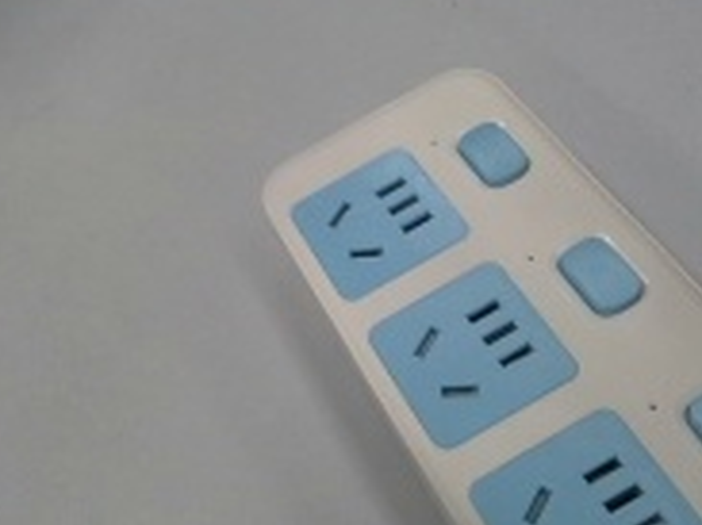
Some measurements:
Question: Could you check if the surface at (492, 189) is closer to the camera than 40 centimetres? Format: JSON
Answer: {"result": true}

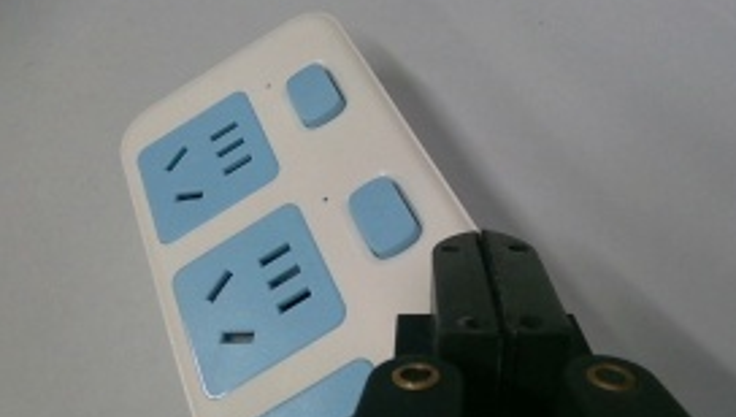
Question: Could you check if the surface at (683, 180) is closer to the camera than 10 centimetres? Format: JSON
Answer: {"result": false}

